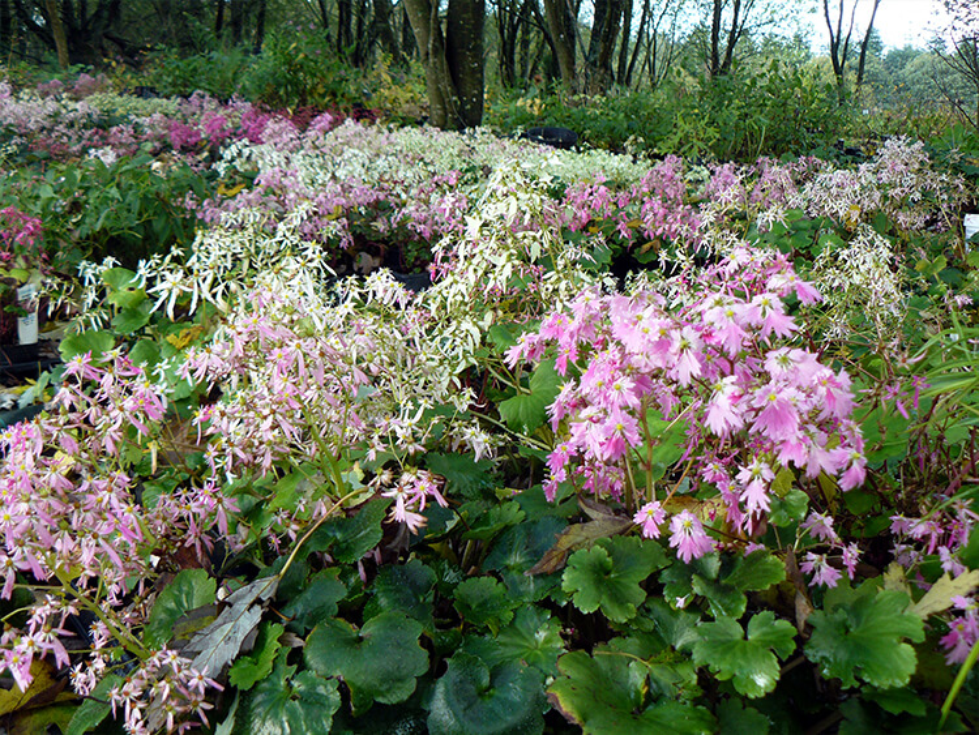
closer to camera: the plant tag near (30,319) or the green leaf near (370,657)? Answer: green leaf
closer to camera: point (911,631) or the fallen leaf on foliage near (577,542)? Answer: point (911,631)
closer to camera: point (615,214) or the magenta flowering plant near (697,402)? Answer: magenta flowering plant near (697,402)
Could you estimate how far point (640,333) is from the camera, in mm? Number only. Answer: 460
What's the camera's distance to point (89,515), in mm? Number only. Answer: 511
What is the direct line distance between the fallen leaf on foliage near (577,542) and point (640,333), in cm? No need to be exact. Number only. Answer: 15
